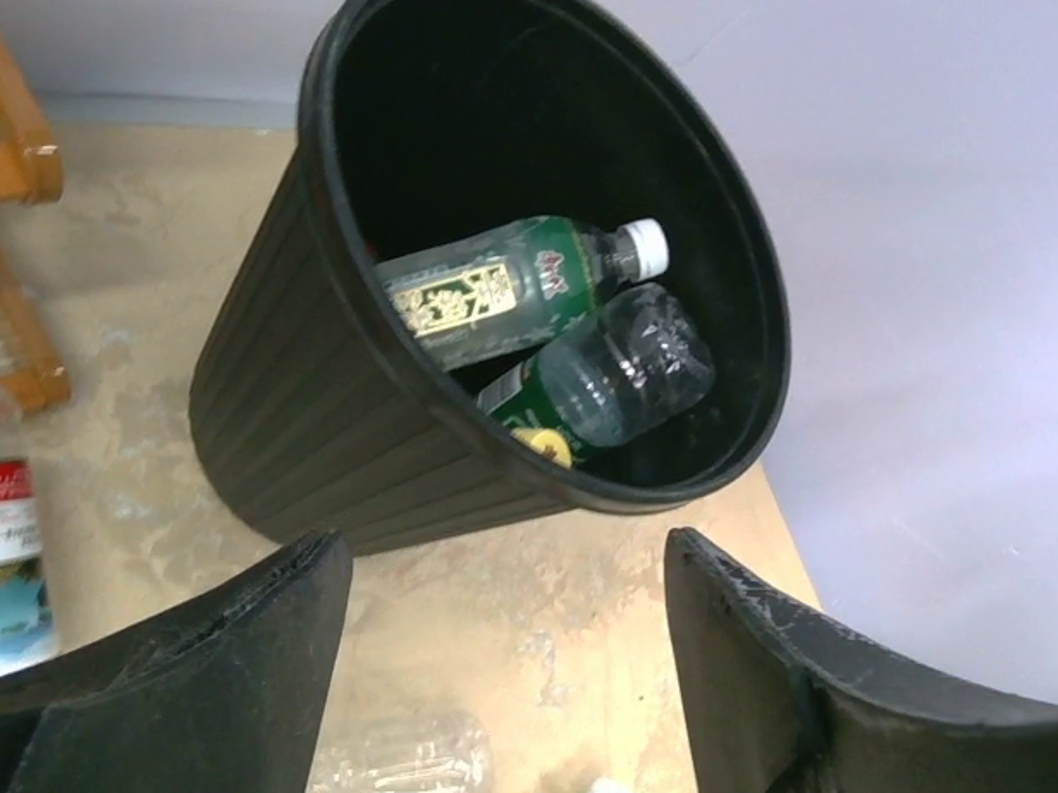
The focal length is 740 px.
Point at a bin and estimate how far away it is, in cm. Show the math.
Position in the image: (492, 112)
Edge pixels: (238, 276), (780, 276)
Apparent span = 780 - 238 = 542 px
Physical span ≈ 25.0 cm
Depth = focal length × physical span / apparent span = 740 × 25.0 / 542 = 34.1 cm
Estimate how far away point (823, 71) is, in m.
0.68
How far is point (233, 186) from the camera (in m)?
0.50
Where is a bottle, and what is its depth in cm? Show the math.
Position in the image: (492, 291)
Edge pixels: (511, 224), (547, 339)
Apparent span = √((547 - 511)² + (339 - 224)²) = 121 px
Physical span ≈ 5.9 cm
Depth = focal length × physical span / apparent span = 740 × 5.9 / 121 = 36.1 cm
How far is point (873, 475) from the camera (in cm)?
73.8
